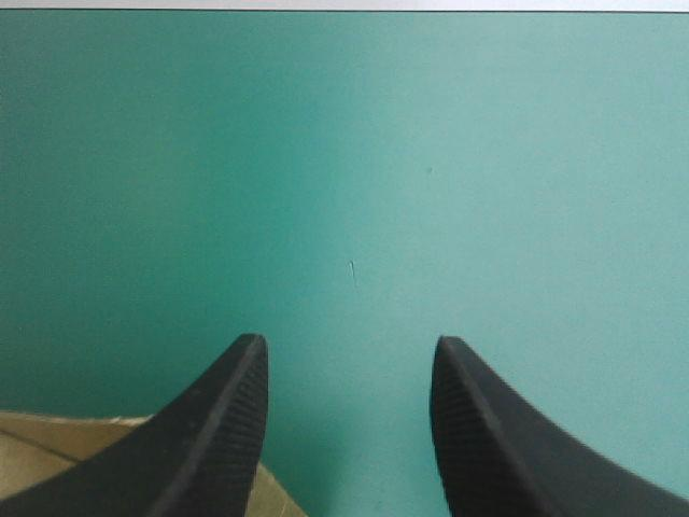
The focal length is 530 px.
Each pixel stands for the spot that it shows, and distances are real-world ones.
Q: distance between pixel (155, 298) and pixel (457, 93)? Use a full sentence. Measured in 3D, the distance from pixel (155, 298) to pixel (457, 93) is 27.3 cm.
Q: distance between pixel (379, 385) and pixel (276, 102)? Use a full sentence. Measured in 3D, the distance from pixel (379, 385) to pixel (276, 102) is 23.5 cm.
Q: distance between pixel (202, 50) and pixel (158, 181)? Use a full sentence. Measured in 3D, the distance from pixel (202, 50) to pixel (158, 181) is 12.5 cm.
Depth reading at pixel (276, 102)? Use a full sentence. The camera depth at pixel (276, 102) is 43.2 cm.
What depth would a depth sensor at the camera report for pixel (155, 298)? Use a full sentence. The camera is separated from pixel (155, 298) by 39.5 cm.
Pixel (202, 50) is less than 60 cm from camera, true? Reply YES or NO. YES
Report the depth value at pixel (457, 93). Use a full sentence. The camera is separated from pixel (457, 93) by 40.5 cm.
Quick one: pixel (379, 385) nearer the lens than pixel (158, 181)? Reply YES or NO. YES
